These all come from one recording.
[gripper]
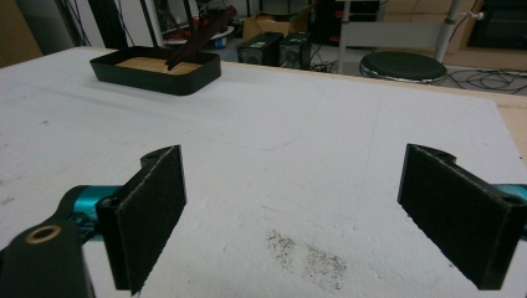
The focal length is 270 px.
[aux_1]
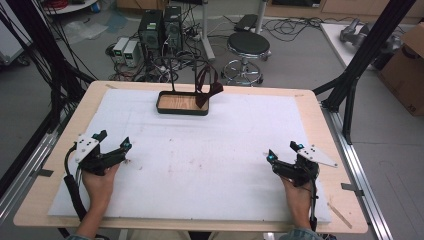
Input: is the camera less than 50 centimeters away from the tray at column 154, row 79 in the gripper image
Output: Yep
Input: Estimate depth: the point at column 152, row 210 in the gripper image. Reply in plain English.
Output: The estimated depth of the point at column 152, row 210 in the gripper image from the camera is 7.7 centimeters.
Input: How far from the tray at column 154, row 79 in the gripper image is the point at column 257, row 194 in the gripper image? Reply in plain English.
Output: The Euclidean distance from the point at column 257, row 194 in the gripper image to the tray at column 154, row 79 in the gripper image measures 25.5 centimeters.
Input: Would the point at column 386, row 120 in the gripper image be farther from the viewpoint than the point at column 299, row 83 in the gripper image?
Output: Nope
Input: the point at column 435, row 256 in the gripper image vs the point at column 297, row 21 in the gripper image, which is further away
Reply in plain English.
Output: Of the point at column 435, row 256 in the gripper image and the point at column 297, row 21 in the gripper image, the more distant from the viewpoint is the point at column 297, row 21 in the gripper image.
